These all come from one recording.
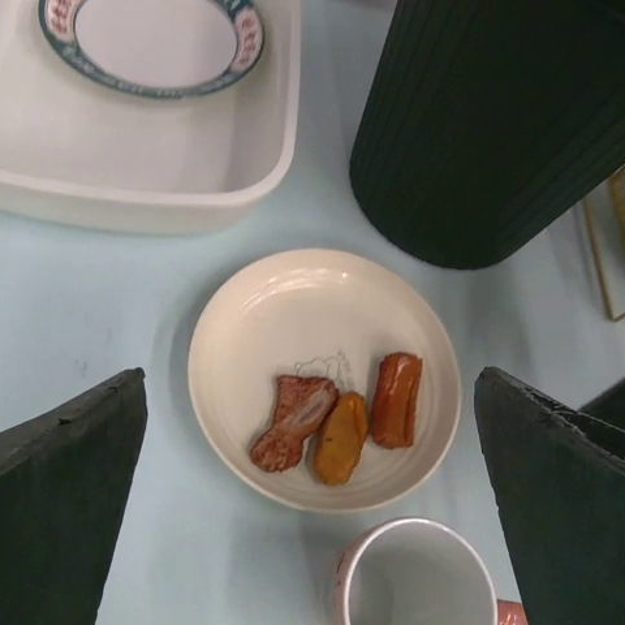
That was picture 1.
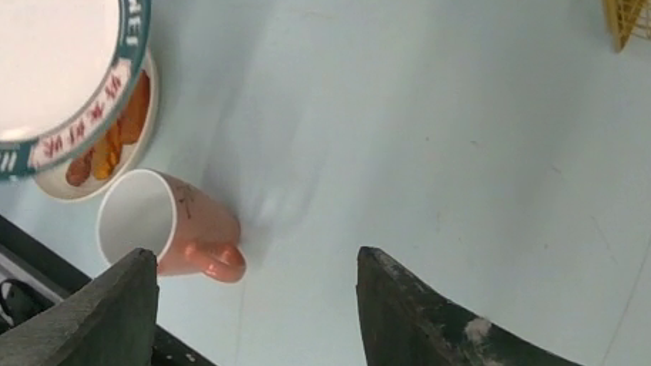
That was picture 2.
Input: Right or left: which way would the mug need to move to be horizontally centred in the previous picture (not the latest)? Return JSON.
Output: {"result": "left"}
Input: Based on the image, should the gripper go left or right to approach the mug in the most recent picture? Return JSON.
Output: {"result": "left"}
